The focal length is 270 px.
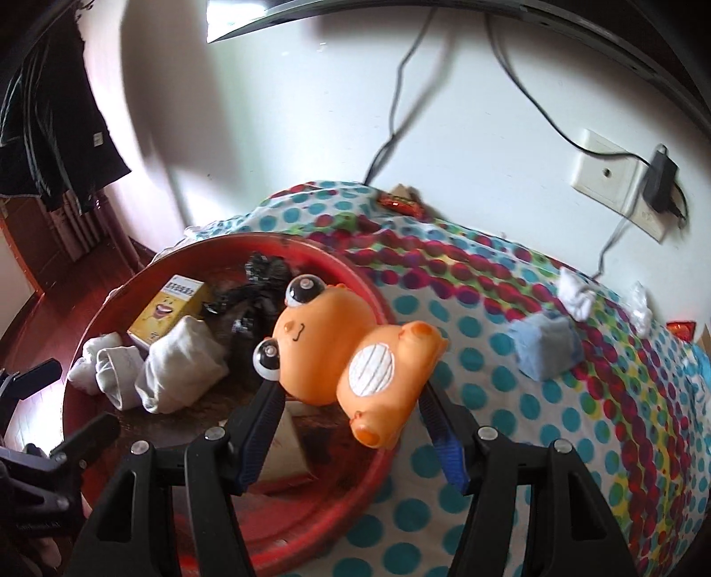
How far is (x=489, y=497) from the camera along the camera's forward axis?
0.05 meters

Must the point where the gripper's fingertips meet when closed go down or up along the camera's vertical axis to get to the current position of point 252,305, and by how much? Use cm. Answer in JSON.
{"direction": "up", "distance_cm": 3.7}

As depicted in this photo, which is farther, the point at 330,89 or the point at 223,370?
the point at 330,89

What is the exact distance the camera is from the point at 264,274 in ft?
0.79

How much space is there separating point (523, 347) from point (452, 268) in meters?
0.13

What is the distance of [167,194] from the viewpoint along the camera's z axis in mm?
752

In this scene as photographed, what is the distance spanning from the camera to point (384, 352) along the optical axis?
8.9cm

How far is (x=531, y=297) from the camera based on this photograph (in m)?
0.27

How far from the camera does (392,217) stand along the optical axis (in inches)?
14.27

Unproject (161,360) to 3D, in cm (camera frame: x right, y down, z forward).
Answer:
(-13.9, 3.9, 16.2)

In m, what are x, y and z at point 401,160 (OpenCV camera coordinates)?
(0.073, -0.213, 0.351)

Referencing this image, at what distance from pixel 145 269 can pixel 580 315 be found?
0.51 meters

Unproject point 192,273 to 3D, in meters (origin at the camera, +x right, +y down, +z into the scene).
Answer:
(-0.193, -0.040, 0.291)

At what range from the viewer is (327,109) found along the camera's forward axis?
0.34 meters

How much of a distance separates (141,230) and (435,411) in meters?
1.70

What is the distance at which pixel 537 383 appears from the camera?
0.20m

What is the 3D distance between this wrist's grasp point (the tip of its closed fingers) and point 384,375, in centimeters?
4.7

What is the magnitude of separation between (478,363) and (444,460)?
0.16 m

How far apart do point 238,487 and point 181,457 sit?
22 millimetres

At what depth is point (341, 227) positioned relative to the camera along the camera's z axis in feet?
1.11

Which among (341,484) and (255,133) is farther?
(255,133)

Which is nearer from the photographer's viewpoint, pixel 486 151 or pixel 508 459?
pixel 508 459

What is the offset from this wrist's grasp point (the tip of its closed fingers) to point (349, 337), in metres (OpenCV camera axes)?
(-0.001, -0.025, -0.030)

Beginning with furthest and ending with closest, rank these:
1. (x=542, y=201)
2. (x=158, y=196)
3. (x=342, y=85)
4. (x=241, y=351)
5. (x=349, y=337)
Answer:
(x=158, y=196) → (x=342, y=85) → (x=542, y=201) → (x=241, y=351) → (x=349, y=337)

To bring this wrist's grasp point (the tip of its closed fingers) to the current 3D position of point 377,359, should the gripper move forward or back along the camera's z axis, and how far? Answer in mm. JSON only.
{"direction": "back", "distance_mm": 40}

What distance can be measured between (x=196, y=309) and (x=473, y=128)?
1.264 ft

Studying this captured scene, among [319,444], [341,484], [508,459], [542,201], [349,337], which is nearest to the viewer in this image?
[508,459]
